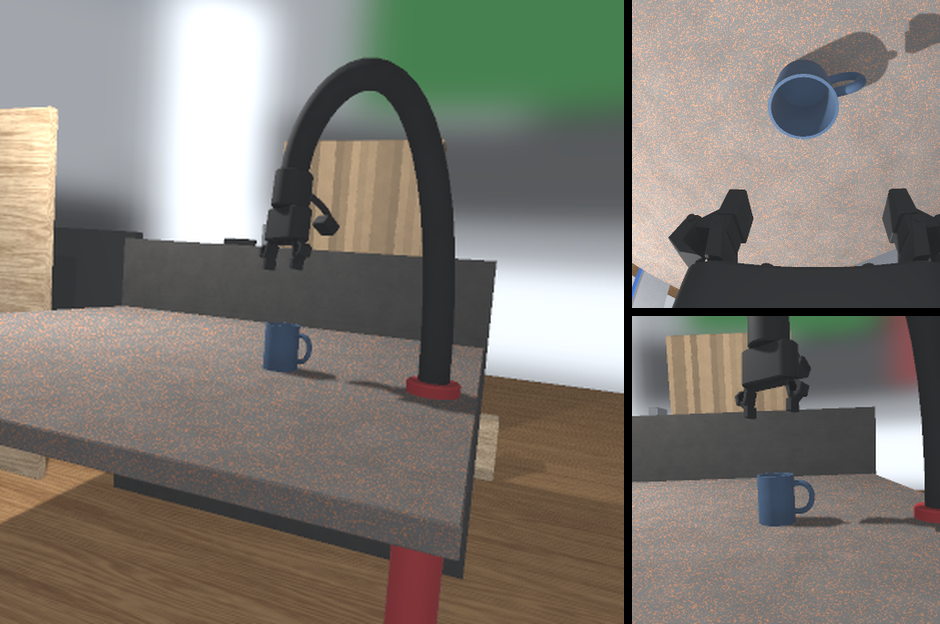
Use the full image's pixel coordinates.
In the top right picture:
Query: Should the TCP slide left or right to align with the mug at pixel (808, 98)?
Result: Left.
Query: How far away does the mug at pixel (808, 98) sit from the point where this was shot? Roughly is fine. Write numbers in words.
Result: Twenty-six centimetres.
